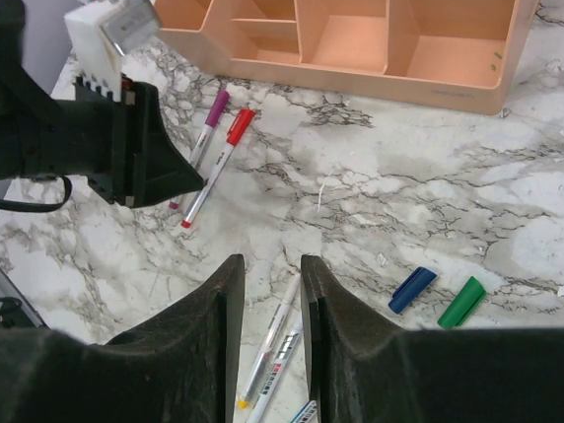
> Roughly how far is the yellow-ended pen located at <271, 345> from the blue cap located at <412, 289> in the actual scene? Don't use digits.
One hundred thirty-five millimetres.
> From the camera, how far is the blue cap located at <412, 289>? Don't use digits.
Two hundred eighty-two millimetres.
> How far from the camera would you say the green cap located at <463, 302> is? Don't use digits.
Two hundred sixty-four millimetres.
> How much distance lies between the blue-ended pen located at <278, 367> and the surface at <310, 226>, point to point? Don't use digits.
One hundred twenty-three millimetres.
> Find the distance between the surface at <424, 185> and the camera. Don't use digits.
Three hundred four millimetres.
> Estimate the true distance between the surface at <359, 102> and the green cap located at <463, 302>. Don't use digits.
One hundred ninety-one millimetres.
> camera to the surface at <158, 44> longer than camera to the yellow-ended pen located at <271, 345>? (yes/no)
Yes.
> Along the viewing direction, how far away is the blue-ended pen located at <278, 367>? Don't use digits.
Three hundred twenty-five millimetres.
